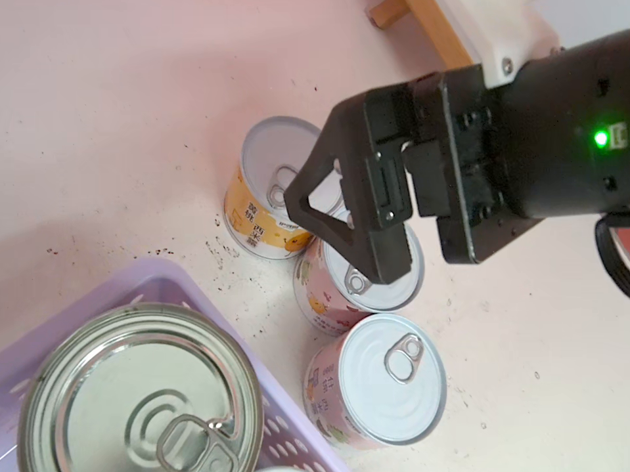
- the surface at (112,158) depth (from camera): 0.316 m
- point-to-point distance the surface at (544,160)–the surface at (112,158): 0.273 m
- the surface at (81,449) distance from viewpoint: 0.147 m
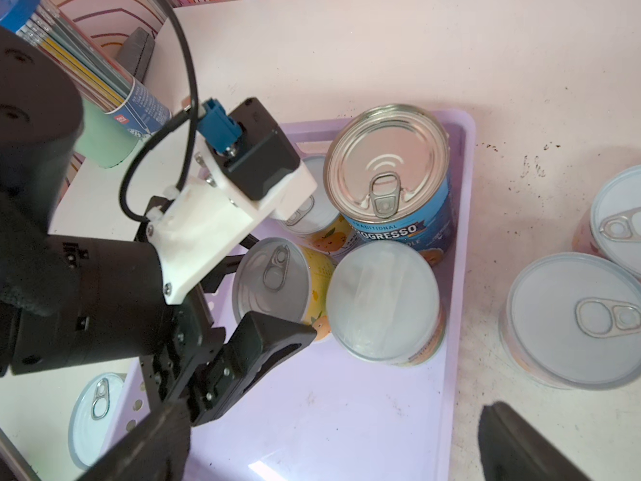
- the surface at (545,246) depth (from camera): 0.259 m
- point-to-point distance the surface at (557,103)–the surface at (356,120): 0.210 m
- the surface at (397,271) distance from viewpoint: 0.215 m
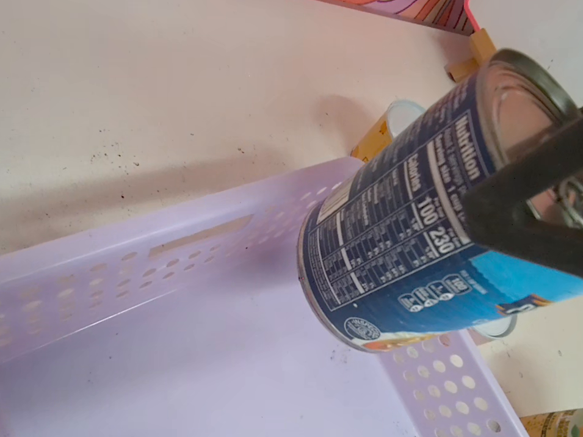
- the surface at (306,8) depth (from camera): 0.505 m
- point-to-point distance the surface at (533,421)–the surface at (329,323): 0.244 m
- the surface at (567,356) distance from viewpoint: 0.433 m
